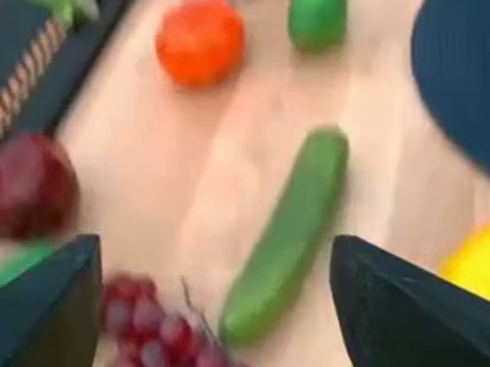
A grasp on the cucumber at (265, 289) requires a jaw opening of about 33 millimeters.
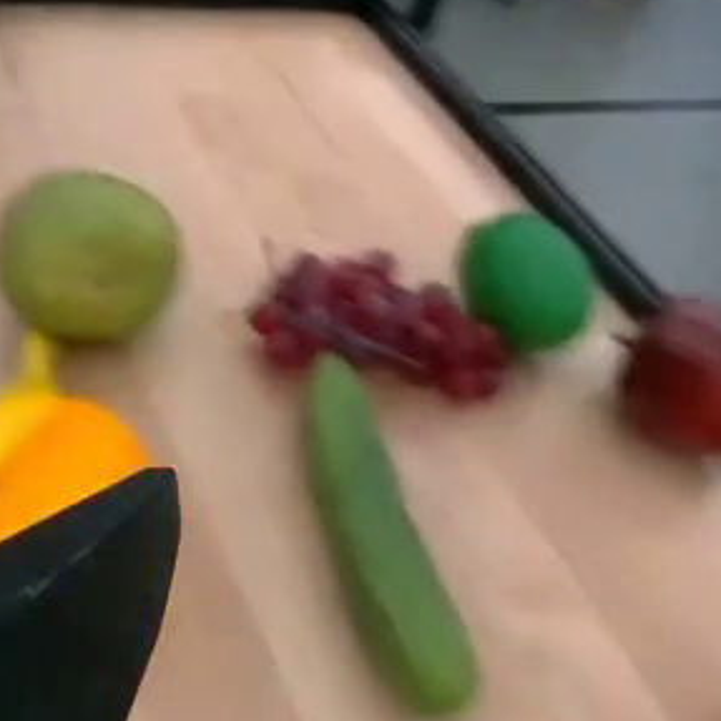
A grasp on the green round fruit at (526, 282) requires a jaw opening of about 79 millimeters.
